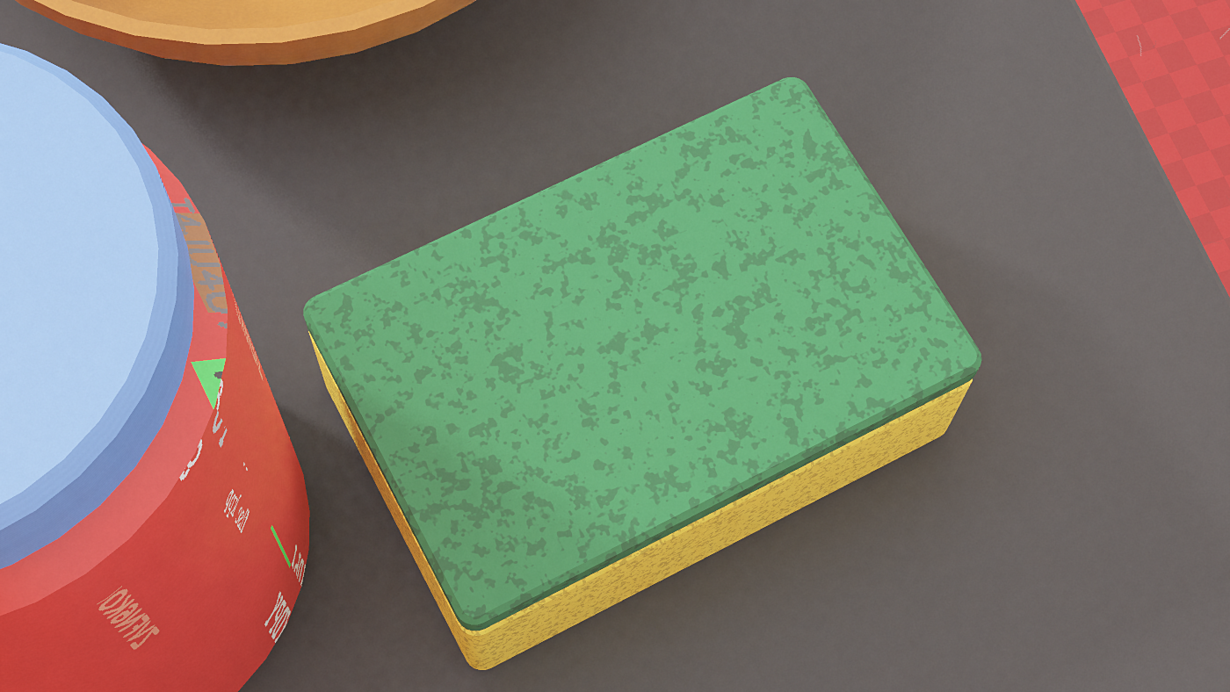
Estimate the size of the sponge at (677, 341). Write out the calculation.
True size: about 9.6 cm
Edges: (381, 493), (899, 228)
Size in the image = sqrt((899 - 381)^2 + (493 - 228)^2) = 582 px
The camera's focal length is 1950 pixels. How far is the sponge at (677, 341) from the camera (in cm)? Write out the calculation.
Distance from the camera = focal length * true size / size in the image = 1950 * 9.6 / 582 = 32.2 cm
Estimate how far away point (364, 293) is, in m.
0.320
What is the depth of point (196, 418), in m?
0.247
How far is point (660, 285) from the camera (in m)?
0.322
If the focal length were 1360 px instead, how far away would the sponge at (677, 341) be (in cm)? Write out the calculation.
Distance from the camera = focal length * true size / size in the image = 1360 * 9.6 / 582 = 22.4 cm
